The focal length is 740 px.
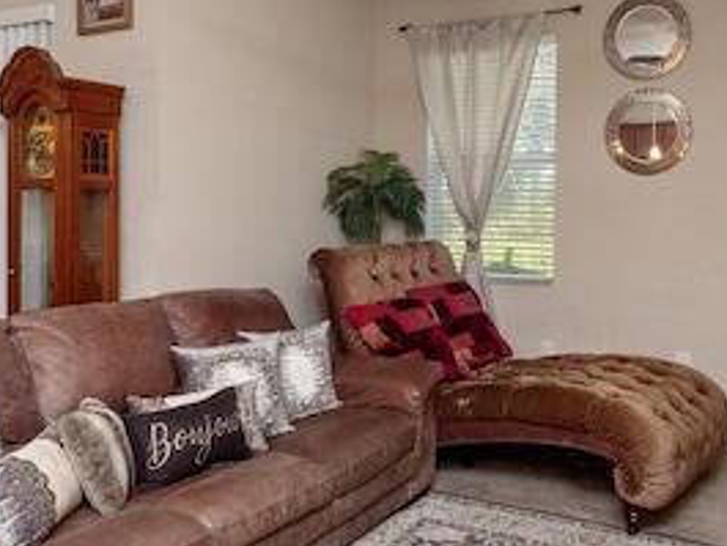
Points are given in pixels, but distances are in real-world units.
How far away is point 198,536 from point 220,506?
13 cm

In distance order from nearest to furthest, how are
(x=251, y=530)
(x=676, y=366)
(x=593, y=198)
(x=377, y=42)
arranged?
(x=251, y=530) → (x=676, y=366) → (x=593, y=198) → (x=377, y=42)

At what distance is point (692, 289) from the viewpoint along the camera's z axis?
3.90m

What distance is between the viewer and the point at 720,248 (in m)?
3.78

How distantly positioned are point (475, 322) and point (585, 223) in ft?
3.05

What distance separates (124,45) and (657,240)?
293 cm

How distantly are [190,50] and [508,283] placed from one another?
89.4 inches

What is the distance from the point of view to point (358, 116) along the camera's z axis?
4865 millimetres

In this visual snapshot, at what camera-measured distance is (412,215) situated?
468cm

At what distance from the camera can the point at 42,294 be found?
149 inches

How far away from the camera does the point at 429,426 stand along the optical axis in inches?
129

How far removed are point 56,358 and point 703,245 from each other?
3.12m

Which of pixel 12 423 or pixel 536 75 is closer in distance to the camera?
pixel 12 423

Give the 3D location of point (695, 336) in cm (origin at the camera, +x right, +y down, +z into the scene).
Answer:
(188, 35, 391)

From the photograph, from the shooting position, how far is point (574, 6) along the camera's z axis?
13.5 feet

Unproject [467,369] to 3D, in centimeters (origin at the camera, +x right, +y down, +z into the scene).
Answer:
(55, 47, 371)

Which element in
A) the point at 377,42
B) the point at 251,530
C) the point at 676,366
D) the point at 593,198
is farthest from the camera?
the point at 377,42

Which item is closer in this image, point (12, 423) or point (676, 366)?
point (12, 423)

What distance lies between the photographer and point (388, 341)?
3627mm

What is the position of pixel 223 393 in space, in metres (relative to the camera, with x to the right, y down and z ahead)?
(-0.44, 0.40, 2.71)

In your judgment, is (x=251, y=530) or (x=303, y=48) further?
(x=303, y=48)

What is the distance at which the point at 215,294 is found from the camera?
10.9 feet

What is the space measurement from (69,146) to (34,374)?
1266 mm
